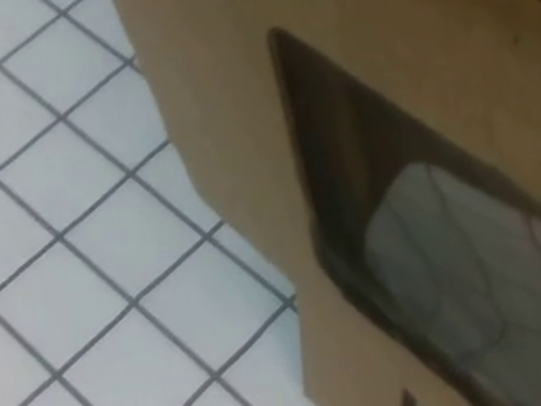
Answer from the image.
Question: How far back from the lens is the spot at pixel 153,4 in mm? Format: JSON
Answer: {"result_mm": 190}

Question: hey which is further back, the spot at pixel 368,300 or the spot at pixel 41,359
Format: JSON
Answer: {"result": "spot at pixel 41,359"}

Question: Depth-wise, which is further back, the spot at pixel 204,366 or the spot at pixel 238,117? Format: JSON
Answer: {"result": "spot at pixel 204,366"}

Question: I'm wondering how far the spot at pixel 204,366 is from the spot at pixel 238,117. In mm, please. Format: JSON
Answer: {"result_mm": 225}

Question: What's the length of the vector from the spot at pixel 153,4 to the spot at pixel 125,389 in mm? Format: JSON
Answer: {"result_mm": 247}

